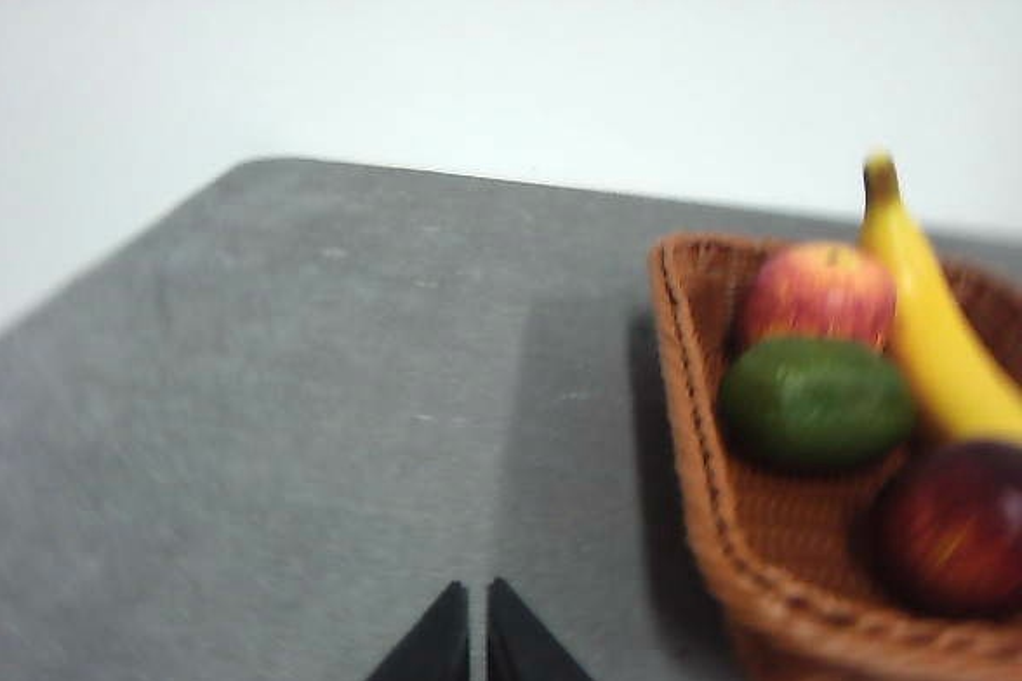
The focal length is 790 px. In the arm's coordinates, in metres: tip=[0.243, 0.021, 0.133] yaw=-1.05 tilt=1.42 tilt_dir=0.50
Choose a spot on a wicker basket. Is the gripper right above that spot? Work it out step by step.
Wicker basket: at (701, 501)
Where the gripper would land: below the image
Gap right in the image ≈ 0.073 m
Gap up in the image ≈ 0.106 m
Image right, in the arm's axes = (cos(yaw), sin(yaw)) = (cos(-1.05), sin(-1.05)) = (0.498, -0.867)
Image up, in the arm's axes = (-sin(yaw), cos(yaw)) = (0.867, 0.498)
Move = gap right × image right + gap up × image up = 0.073 × (0.498, -0.867) + 0.106 × (0.867, 0.498) = (0.128, -0.011) m
New position = tip + move = (0.243, 0.021) + (0.128, -0.011) = (0.371, 0.010) m
Distance to move = √(0.128² + (-0.011)²) = 0.128 m
Lined up (within 0.02 m)? 0.128 ≥ 0.02, so no
